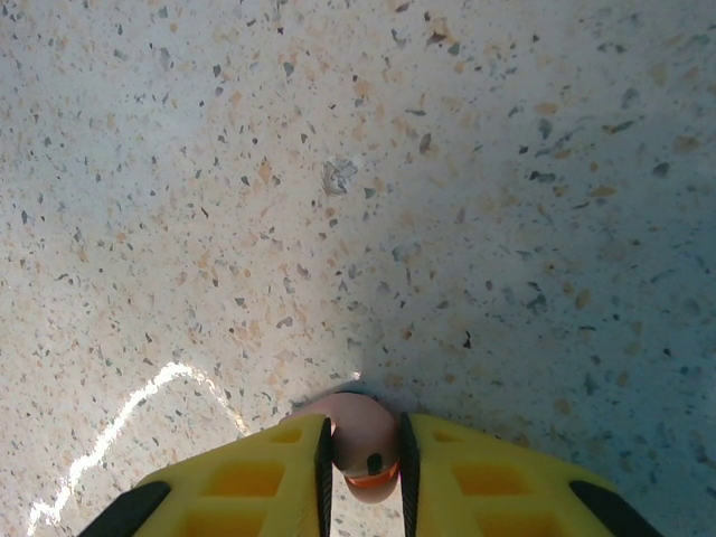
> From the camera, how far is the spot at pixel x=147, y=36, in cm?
The depth is 10.8 centimetres.
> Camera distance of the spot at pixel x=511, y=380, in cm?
About 8.4 centimetres.
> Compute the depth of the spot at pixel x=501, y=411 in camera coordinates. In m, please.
I'd say 0.086 metres.
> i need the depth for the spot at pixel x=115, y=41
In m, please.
The spot at pixel x=115, y=41 sits about 0.113 metres away.
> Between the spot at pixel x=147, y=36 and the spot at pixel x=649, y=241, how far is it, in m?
Looks like 0.120 metres.
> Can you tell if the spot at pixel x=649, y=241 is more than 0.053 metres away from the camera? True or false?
True
